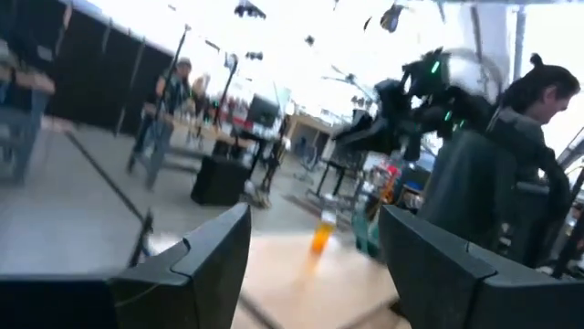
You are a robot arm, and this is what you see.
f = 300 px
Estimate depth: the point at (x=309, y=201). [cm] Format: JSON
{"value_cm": 513}

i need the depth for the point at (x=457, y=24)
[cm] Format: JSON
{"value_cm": 350}

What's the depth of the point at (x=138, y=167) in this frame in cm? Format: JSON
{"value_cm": 386}

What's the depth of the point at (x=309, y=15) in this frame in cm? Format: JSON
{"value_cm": 393}

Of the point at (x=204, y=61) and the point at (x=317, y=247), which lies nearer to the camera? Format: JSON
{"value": "point at (x=317, y=247)"}

